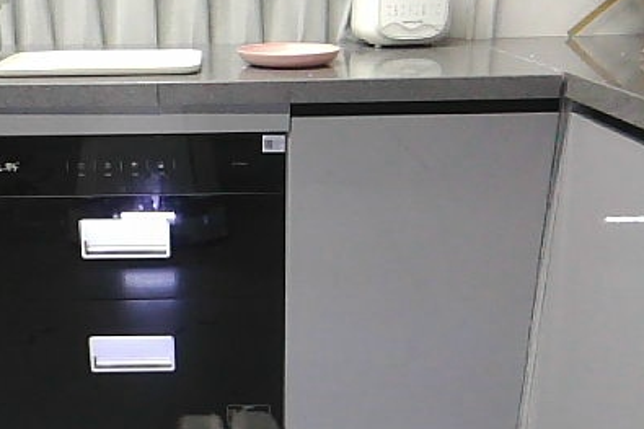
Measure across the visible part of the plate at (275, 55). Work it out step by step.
Real size ~ 17.5 cm
Edge pixels: (240, 55), (336, 55)
Apparent size = 336 - 240 = 96 px
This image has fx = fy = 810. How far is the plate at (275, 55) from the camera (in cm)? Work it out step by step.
Depth = focal length * real size / apparent size = 810 * 17.5 / 96 = 147.7 cm
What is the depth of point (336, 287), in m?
1.498
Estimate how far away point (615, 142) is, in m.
1.191
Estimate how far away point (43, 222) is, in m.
1.457
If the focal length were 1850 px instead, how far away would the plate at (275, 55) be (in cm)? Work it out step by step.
Depth = focal length * real size / apparent size = 1850 * 17.5 / 96 = 337.2 cm
